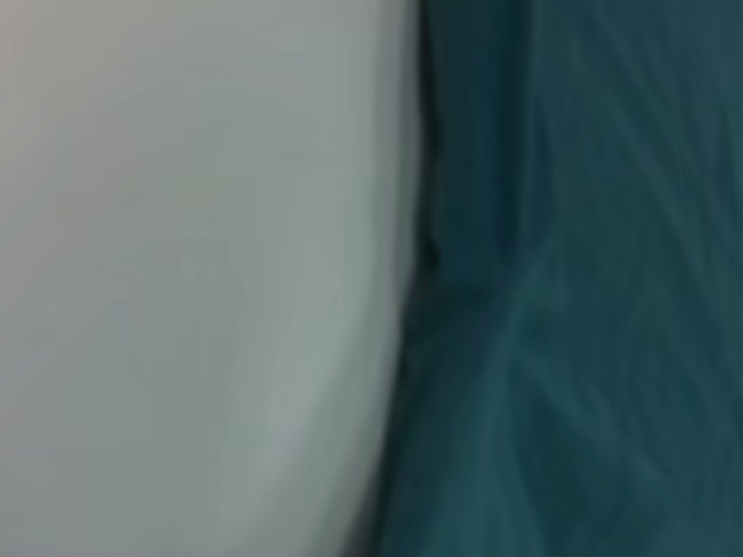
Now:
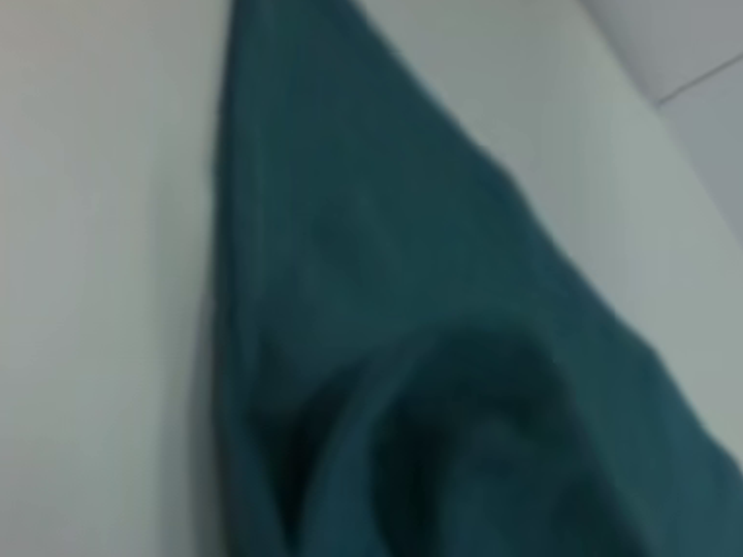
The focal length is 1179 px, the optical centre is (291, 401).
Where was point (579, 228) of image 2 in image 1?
out of view
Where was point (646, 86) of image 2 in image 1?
out of view
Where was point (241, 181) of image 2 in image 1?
out of view
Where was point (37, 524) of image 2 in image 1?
[260, 97]
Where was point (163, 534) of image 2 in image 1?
[351, 127]
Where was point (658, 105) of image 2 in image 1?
out of view
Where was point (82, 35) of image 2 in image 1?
out of view
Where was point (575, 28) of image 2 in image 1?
out of view
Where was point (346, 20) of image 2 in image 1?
out of view
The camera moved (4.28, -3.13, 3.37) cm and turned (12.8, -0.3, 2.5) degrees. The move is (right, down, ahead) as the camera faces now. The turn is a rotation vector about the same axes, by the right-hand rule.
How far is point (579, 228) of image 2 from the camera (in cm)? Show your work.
Match in image 1: out of view, so can't triangulate
Depth by eye: about 62.8 cm
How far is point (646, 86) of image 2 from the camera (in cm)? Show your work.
Match in image 1: out of view, so can't triangulate
Depth by eye: about 90.9 cm
